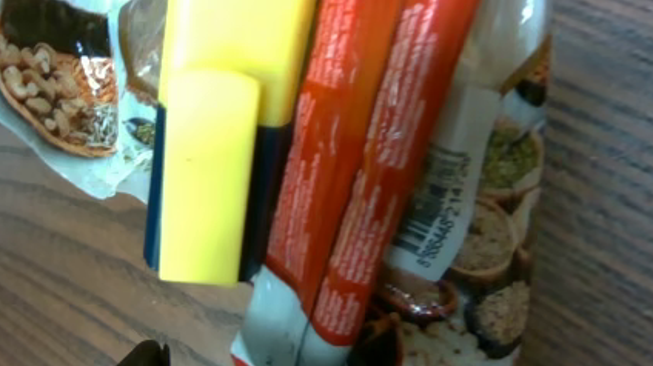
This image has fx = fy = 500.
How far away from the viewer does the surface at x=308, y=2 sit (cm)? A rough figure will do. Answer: 8 centimetres.
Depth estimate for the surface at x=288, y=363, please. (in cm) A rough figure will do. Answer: 10 centimetres.
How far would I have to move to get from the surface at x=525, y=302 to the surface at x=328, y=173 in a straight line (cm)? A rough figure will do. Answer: 5 centimetres.
